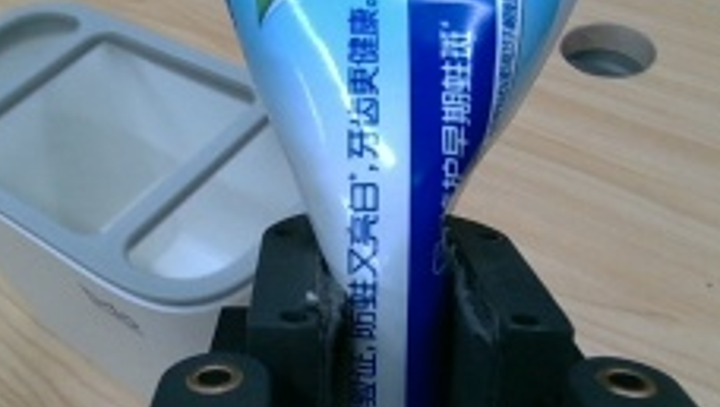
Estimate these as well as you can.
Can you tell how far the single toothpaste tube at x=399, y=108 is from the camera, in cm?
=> Its depth is about 8.4 cm.
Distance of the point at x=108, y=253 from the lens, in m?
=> Around 0.161 m.
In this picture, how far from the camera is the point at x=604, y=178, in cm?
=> I'd say 32.3 cm.
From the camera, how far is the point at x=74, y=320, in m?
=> Estimated at 0.222 m.
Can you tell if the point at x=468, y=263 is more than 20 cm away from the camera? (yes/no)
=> No
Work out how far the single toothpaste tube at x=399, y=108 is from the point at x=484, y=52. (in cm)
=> I'd say 1.2 cm.
